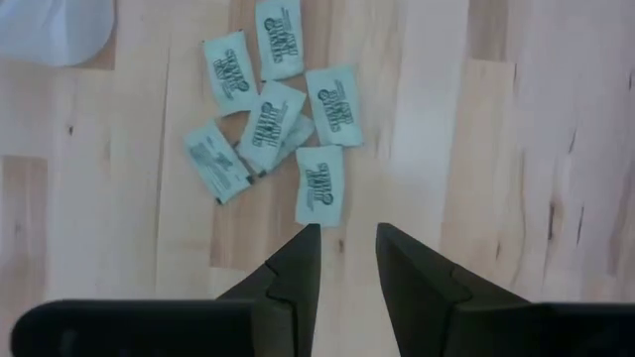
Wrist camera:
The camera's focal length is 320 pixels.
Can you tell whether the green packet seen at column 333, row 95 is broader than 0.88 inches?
Yes.
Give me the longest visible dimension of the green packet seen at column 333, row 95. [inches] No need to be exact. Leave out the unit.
2
